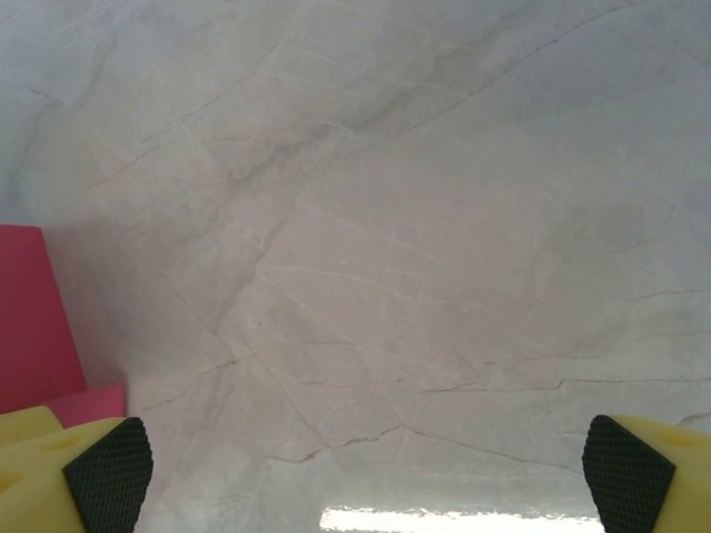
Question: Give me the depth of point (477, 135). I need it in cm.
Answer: 16.7 centimetres

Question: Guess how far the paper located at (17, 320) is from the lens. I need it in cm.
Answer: 24.9 centimetres

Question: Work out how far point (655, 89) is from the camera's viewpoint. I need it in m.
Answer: 0.143 metres

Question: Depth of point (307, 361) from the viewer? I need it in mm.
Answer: 202 millimetres

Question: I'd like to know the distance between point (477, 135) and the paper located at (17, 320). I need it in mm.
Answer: 245 millimetres

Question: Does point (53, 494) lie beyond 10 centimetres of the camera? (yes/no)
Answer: no

